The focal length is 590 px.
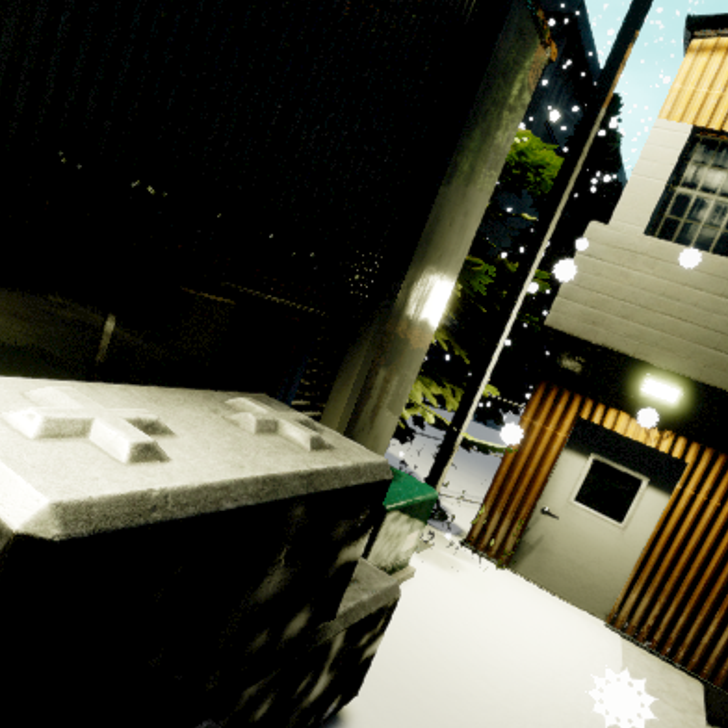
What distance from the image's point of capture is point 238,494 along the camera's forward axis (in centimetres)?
199

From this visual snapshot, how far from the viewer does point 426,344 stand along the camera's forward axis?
5204 millimetres

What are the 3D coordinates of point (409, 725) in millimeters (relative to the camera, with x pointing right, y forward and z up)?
(340, 4205, -2722)

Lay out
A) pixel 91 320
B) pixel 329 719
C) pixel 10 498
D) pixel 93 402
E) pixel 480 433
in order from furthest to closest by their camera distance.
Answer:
pixel 480 433 > pixel 329 719 > pixel 91 320 > pixel 93 402 > pixel 10 498

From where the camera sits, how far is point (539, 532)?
27.9 ft

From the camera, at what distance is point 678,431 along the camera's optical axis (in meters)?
7.72

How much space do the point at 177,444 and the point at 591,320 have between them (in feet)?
23.7

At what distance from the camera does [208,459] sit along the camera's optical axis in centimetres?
209

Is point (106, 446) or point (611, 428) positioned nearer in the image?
point (106, 446)

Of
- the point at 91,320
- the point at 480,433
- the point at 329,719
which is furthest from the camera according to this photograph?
the point at 480,433

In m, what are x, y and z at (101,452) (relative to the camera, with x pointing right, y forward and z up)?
(-0.81, 1.81, -0.28)

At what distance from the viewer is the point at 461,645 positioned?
5655 mm

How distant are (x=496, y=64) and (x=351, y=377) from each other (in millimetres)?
2411

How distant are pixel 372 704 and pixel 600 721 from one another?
2479 millimetres

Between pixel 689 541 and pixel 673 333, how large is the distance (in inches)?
106

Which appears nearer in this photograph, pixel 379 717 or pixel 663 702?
pixel 379 717

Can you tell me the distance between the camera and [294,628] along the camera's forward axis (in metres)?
2.72

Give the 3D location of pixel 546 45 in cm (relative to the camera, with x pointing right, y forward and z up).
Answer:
(140, 482, 240)

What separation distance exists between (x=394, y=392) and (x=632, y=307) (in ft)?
14.8

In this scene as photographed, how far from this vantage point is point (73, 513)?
145 centimetres

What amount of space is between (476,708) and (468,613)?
1727mm

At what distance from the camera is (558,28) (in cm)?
2445

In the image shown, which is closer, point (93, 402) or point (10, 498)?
point (10, 498)
